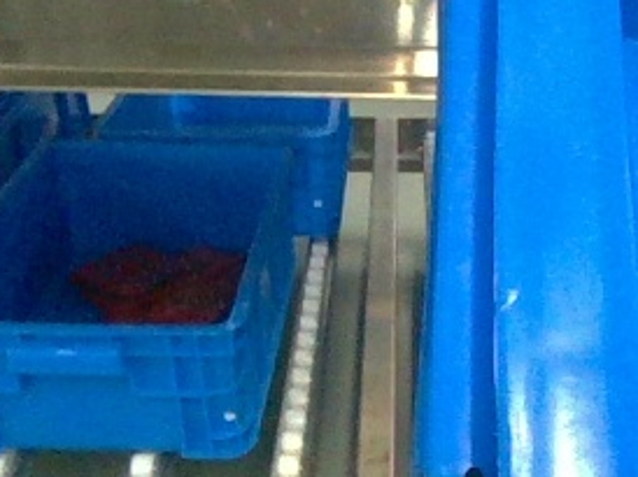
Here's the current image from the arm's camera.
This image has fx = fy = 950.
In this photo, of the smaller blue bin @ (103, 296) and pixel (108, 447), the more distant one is the smaller blue bin @ (103, 296).
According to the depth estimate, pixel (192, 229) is 50in from the camera.
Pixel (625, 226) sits 4in from the camera.
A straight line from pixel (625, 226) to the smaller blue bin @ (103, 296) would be 45in long.
